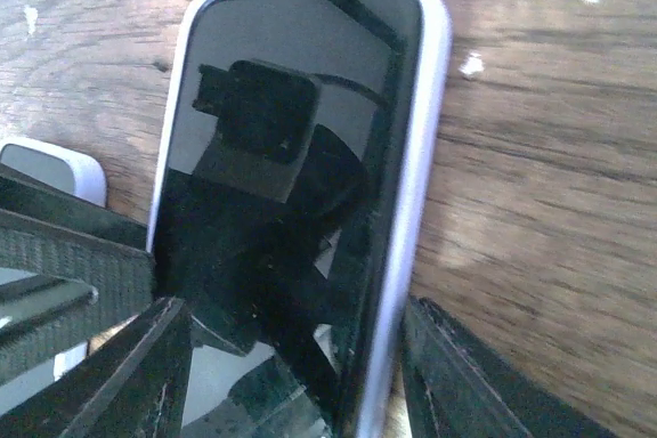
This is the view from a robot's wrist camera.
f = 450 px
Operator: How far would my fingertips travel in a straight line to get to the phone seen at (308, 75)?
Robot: About 2.2 in straight-line.
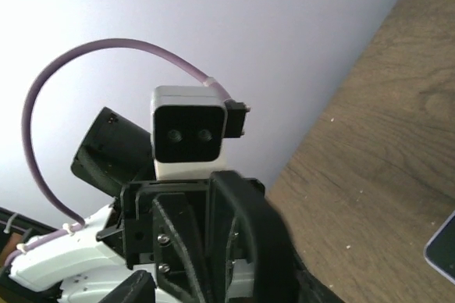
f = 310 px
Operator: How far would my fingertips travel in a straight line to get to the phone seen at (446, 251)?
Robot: About 10.8 in straight-line.
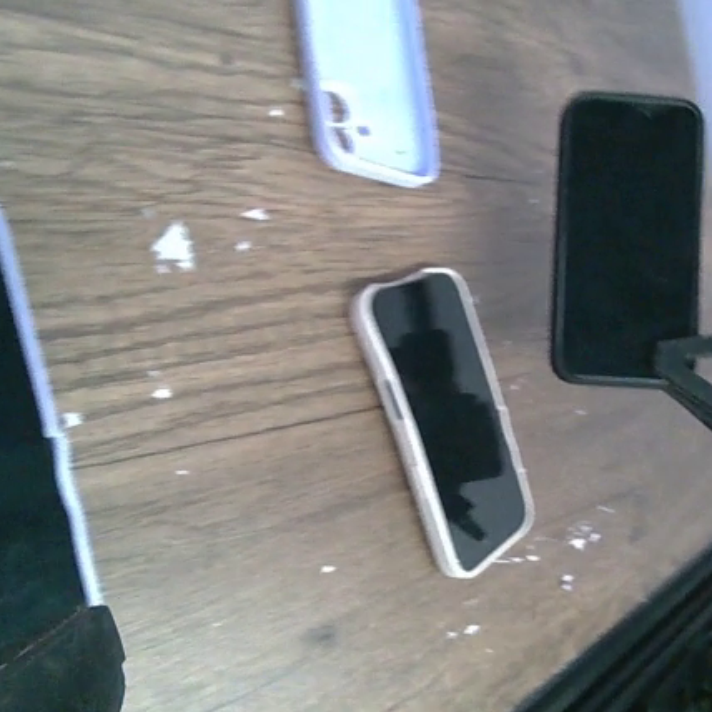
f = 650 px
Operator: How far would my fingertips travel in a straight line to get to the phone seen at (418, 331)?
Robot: About 9.4 in straight-line.
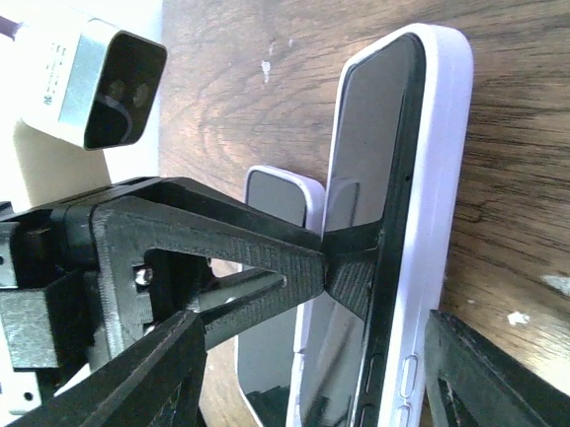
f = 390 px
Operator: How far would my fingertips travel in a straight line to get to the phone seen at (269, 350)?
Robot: About 5.2 in straight-line.
